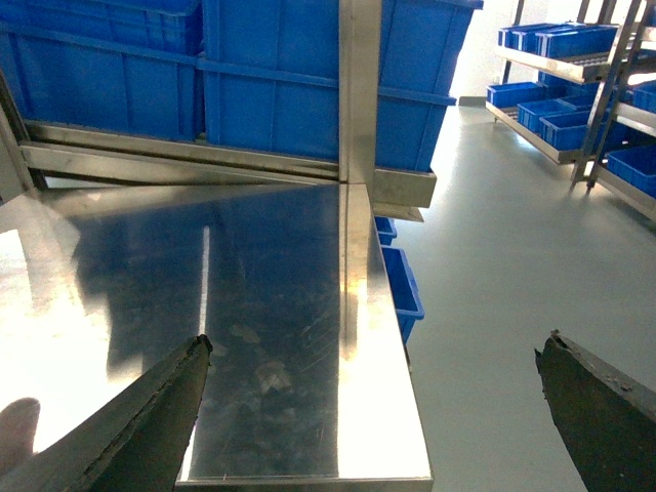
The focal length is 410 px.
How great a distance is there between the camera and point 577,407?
8.4 centimetres

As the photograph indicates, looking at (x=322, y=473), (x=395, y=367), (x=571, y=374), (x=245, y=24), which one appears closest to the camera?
(x=571, y=374)

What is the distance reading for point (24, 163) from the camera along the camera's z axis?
0.736m

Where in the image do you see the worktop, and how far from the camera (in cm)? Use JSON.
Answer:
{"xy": [267, 306], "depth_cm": 45.4}

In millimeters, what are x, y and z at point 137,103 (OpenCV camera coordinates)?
(-391, -305, 816)

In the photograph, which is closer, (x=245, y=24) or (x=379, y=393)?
(x=379, y=393)

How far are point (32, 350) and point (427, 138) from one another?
2.319 ft

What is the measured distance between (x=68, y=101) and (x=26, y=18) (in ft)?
0.469

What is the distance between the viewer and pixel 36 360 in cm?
37.9

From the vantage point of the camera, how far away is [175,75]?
0.789 m

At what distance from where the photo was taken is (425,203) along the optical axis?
84.1 centimetres

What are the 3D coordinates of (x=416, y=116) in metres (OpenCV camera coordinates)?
(0.159, -0.266, 0.784)

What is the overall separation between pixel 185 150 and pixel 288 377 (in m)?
0.569

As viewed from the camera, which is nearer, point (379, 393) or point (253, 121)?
point (379, 393)

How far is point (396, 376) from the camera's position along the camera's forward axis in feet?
1.202

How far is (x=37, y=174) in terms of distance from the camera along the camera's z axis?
0.763 m

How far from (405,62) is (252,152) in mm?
326

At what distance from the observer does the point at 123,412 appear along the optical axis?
0.075m
